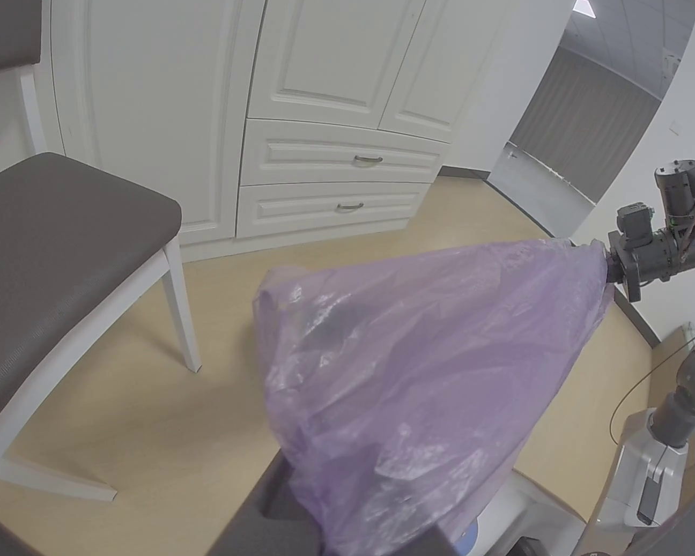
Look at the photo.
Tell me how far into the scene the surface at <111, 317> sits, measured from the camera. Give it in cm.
25.0 centimeters.

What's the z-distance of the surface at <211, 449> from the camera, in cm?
47.6 centimeters.

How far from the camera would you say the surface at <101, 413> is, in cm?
42.4 centimeters.

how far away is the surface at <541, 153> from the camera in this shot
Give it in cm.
459.7 centimeters.

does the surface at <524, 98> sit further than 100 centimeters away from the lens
Yep.

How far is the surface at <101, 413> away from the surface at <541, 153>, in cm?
667.1 centimeters.

